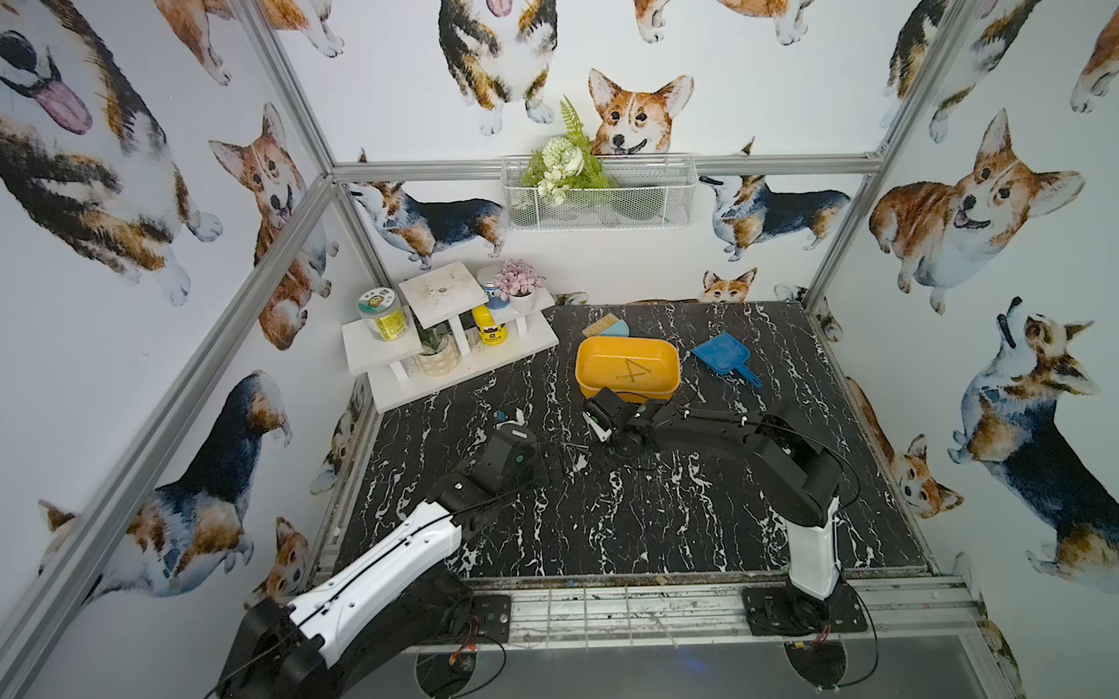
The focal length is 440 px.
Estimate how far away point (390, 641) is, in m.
0.543
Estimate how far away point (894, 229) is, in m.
0.951
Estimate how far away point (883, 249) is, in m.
0.989
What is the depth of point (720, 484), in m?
0.910
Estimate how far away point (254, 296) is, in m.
0.686
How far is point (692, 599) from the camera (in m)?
0.779
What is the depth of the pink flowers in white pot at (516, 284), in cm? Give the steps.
True size ≈ 9.4 cm
Opposite edges: (498, 272), (534, 295)
Apparent size = √((534 − 498)² + (295 − 272)²) = 43 px
Distance = focal length × true size / apparent size = 440 × 9.4 / 43 = 96.2 cm
